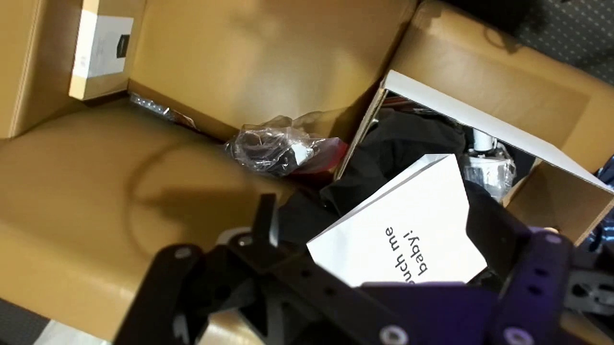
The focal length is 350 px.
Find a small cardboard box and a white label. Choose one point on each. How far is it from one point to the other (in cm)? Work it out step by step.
Small cardboard box: pixel (109, 24), depth ~ 70.4 cm
White label: pixel (99, 61), depth ~ 72.1 cm
Offset in the image plane ~ 7.5 cm
Depth offset = 72.1 - 70.4 = 1.7 cm
Straight-line distance = sqrt(offset in the image plane**2 + depth offset**2) = sqrt(7.5**2 + 1.7**2) = 7.7 cm
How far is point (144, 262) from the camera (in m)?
0.559
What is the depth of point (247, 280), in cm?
11.0
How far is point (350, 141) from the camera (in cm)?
86.5
